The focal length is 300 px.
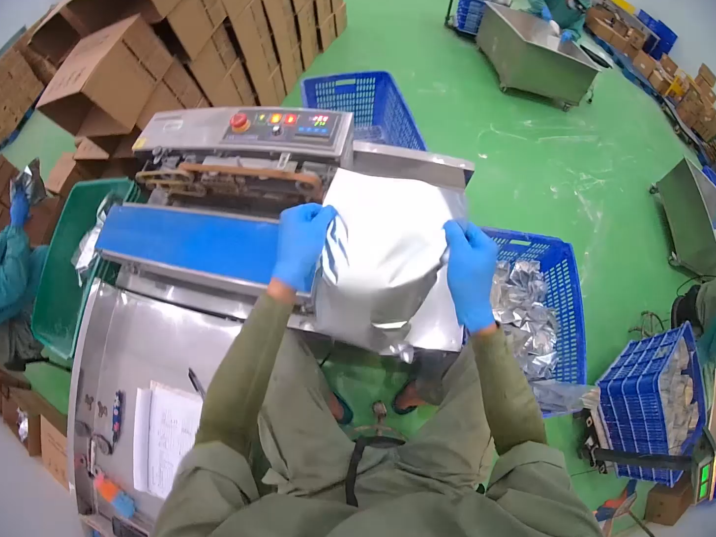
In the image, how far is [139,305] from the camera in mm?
688

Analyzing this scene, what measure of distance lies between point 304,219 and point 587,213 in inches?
67.63

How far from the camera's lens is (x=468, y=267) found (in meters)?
0.371

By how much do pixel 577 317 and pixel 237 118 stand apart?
1.127 metres

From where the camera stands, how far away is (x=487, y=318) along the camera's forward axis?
0.378 m

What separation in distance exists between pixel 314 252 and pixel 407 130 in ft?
2.991

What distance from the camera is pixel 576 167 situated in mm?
1475

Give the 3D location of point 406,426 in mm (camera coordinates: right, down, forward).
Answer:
(183, 588, 1010)

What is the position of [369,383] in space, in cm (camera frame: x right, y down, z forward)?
(4.4, 43.2, 107.9)

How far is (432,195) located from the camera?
0.416m

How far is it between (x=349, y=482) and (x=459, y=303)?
0.402m

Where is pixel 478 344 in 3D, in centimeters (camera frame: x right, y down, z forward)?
(16.8, 10.5, 38.7)

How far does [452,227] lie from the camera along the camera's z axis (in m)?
0.394

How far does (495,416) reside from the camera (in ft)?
1.255

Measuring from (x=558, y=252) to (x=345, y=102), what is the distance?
1.147 m

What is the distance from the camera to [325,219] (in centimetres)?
44.3

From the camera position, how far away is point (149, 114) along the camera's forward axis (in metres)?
0.651
